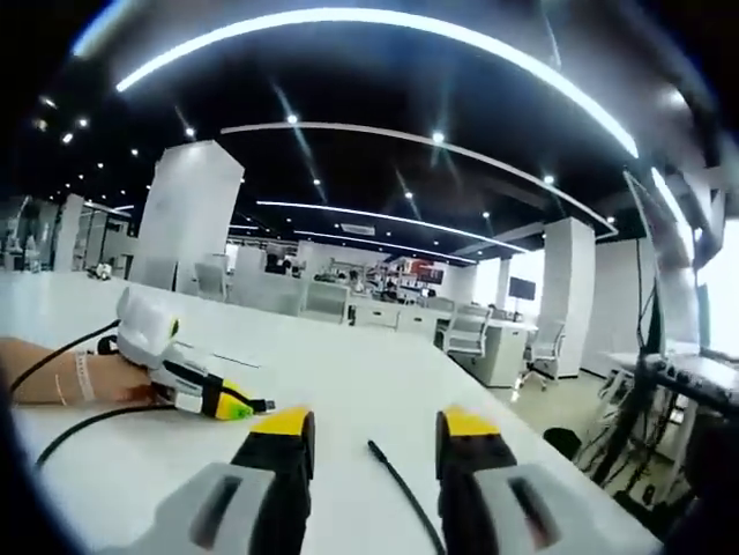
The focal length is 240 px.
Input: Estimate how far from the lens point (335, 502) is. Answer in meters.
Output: 0.14 metres
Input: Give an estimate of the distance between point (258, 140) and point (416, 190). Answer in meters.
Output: 2.82 metres
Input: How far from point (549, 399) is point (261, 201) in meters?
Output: 6.31 metres
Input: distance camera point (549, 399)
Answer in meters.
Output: 2.05 metres
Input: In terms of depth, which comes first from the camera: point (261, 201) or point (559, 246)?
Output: Point (559, 246)
